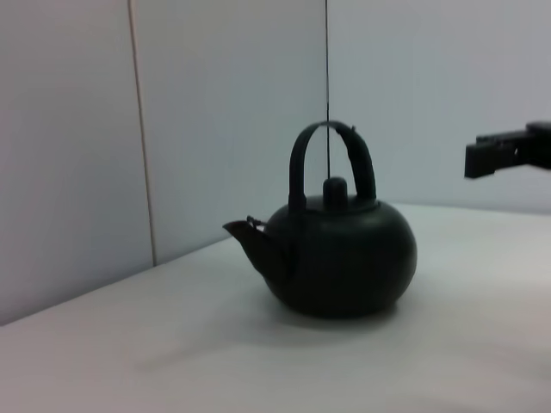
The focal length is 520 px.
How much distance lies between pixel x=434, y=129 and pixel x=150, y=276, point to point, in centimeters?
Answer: 48.9 cm
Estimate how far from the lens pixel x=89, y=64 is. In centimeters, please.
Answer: 50.1 cm
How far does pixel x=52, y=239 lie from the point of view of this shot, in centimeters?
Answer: 49.4 cm
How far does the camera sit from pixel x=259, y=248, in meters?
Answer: 0.395 m
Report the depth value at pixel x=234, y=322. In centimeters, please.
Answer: 43.5 cm
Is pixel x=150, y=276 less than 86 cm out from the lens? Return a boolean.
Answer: True
